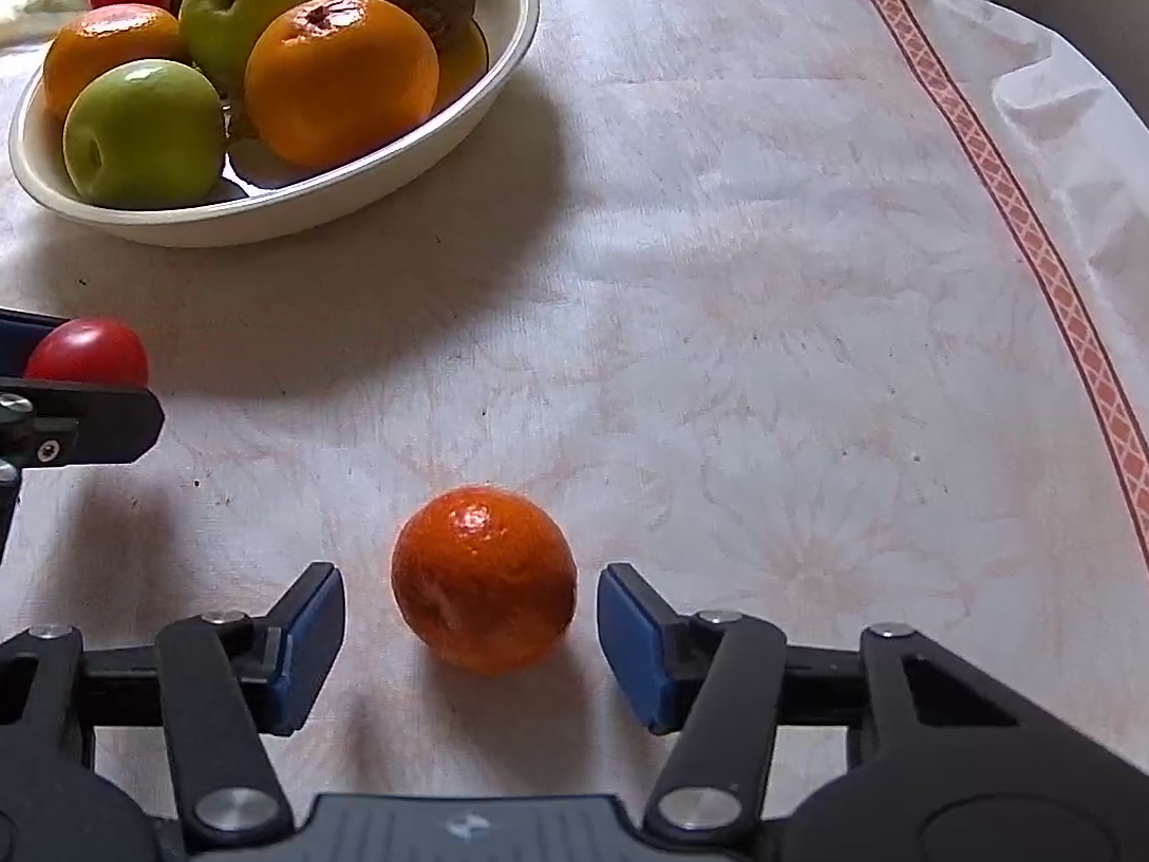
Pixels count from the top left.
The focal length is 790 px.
If a cloth is pulled across the picture starting from the right edge, which gets covered first: the mandarin at (479, 572) or the red tomato at (92, 348)?
the mandarin
If this photo were printed on thin paper, held up to a light and viewed from the back, on which side would the red tomato at (92, 348) be: right or left?
right
If a scanner read this picture from top to bottom, which of the mandarin at (479, 572) or the red tomato at (92, 348) would get scanned last?
the mandarin
